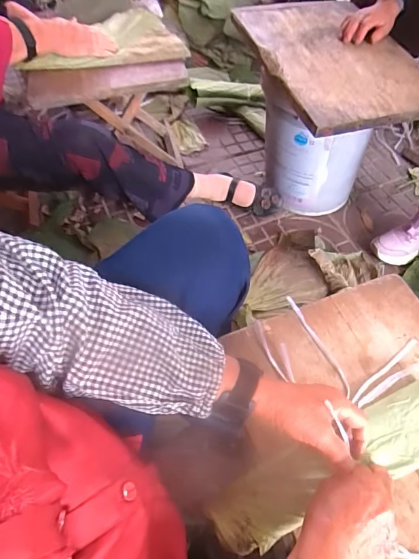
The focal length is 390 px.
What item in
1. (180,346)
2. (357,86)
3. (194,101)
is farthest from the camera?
(194,101)

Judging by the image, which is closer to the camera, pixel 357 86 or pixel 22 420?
pixel 22 420

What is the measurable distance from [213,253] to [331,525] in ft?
0.98

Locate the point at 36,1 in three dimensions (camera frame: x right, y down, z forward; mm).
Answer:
(-472, -782, 1258)

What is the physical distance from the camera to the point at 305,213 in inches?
42.74

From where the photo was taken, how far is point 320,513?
327 millimetres

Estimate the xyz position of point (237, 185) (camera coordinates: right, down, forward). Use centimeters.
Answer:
(8.6, -24.3, 104.6)

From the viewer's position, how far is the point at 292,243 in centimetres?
100.4

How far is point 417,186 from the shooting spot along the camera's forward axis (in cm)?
111.9

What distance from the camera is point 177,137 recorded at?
130.5 cm

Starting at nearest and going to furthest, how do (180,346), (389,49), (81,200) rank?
1. (180,346)
2. (389,49)
3. (81,200)

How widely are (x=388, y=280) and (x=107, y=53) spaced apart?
781 mm

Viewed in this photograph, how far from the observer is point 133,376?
33.8 cm

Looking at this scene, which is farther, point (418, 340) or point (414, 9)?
point (414, 9)

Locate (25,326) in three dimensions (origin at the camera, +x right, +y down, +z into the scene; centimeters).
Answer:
(-12.4, 3.5, 29.3)

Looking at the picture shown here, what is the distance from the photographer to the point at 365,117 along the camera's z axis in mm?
693

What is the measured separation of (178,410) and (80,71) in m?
0.81

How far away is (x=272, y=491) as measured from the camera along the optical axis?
39.2 cm

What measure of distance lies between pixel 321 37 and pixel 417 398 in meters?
0.80

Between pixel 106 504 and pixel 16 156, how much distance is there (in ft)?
2.44

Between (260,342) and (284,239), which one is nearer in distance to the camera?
(260,342)

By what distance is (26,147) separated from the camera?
2.698ft

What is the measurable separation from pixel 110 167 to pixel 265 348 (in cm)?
53.3
